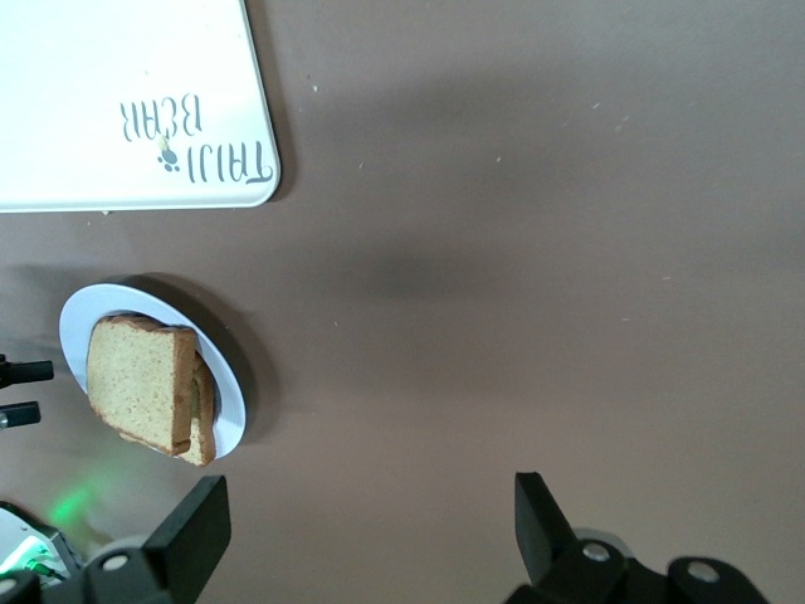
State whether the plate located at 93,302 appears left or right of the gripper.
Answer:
left
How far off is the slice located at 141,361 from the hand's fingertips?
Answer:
37.8 cm
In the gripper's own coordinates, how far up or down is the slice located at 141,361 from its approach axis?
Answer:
down 2.9 cm
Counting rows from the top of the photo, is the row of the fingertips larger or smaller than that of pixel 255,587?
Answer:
smaller
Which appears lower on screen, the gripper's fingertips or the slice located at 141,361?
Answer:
the gripper's fingertips
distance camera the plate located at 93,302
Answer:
47.1 cm
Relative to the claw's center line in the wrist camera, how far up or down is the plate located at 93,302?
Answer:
up 2.5 cm
